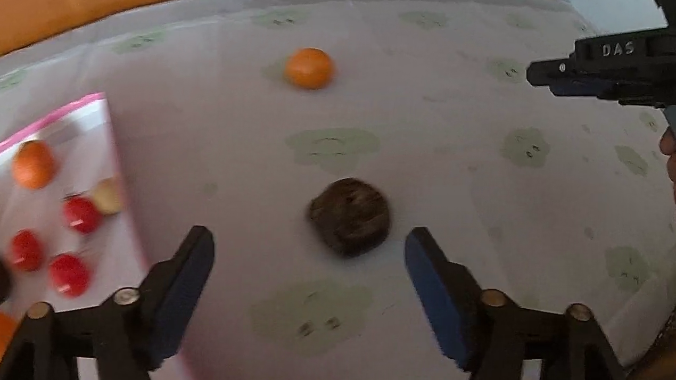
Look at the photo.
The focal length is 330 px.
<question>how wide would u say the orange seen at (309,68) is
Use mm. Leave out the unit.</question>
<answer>41</answer>
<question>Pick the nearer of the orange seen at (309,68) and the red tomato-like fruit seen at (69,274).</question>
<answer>red tomato-like fruit</answer>
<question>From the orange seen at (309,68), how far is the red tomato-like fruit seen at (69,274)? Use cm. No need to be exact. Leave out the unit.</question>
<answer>24</answer>
